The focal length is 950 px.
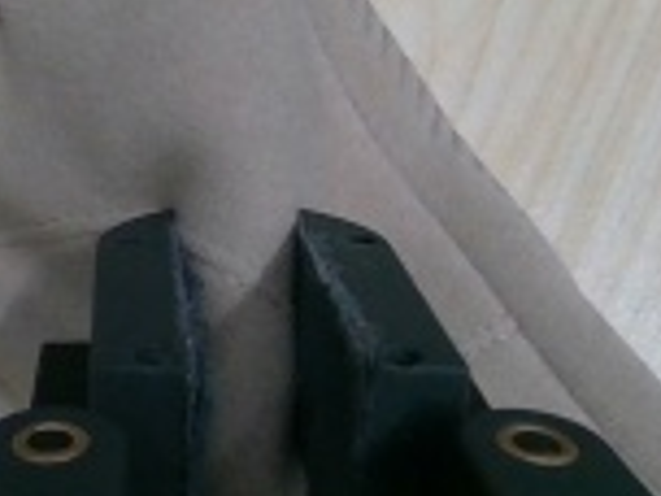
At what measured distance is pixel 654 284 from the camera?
5.44 inches

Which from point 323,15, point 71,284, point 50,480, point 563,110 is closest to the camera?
point 50,480

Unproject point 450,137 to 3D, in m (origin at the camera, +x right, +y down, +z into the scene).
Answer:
(0.014, -0.014, 0.119)

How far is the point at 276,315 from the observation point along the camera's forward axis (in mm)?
100

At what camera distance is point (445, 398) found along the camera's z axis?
7.9 centimetres

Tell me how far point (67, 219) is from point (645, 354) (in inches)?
2.99

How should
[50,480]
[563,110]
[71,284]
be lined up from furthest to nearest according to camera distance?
[563,110] > [71,284] > [50,480]

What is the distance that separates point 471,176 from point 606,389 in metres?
0.028

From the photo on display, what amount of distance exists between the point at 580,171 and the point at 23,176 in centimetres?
8.0

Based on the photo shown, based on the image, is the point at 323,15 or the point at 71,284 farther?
the point at 323,15

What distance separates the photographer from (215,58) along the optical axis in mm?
109

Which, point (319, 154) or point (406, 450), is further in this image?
point (319, 154)

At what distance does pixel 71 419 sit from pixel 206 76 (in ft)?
0.162

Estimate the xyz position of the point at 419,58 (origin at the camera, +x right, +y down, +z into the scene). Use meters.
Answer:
(0.012, -0.028, 0.142)

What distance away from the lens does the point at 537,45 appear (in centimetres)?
14.9

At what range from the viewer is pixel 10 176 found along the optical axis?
0.324 ft

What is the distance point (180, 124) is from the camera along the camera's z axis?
0.105 m

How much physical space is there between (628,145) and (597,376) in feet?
0.168

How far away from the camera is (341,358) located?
8.5cm

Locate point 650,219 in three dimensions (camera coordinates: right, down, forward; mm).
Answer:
(43, -4, 142)

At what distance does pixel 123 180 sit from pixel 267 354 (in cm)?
2.5

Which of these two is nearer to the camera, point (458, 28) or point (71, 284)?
point (71, 284)

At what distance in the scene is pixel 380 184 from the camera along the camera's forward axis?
0.114 meters
